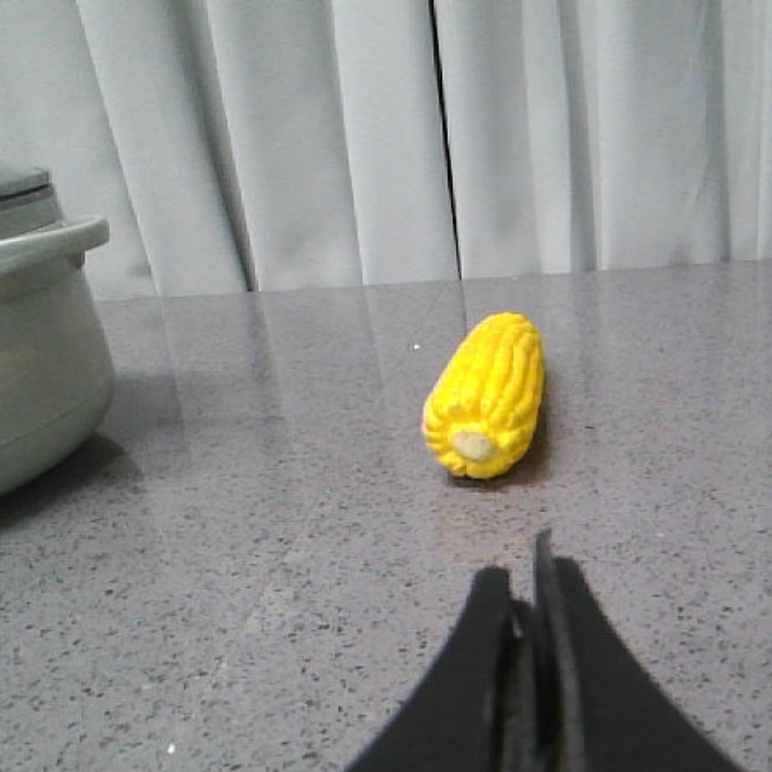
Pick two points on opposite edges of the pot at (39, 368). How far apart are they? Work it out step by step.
Actual span ~ 14.5 cm
Edge pixels: (39, 169), (39, 472)
Apparent span = 472 - 169 = 303 px
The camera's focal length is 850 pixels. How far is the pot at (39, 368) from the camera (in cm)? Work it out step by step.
Distance = focal length * actual span / apparent span = 850 * 14.5 / 303 = 40.7 cm
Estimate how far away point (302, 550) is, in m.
0.346
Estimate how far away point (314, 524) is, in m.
0.366
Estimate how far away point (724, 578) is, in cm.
30.2
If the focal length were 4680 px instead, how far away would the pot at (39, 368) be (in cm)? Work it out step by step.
Distance = focal length * actual span / apparent span = 4680 * 14.5 / 303 = 224.0 cm
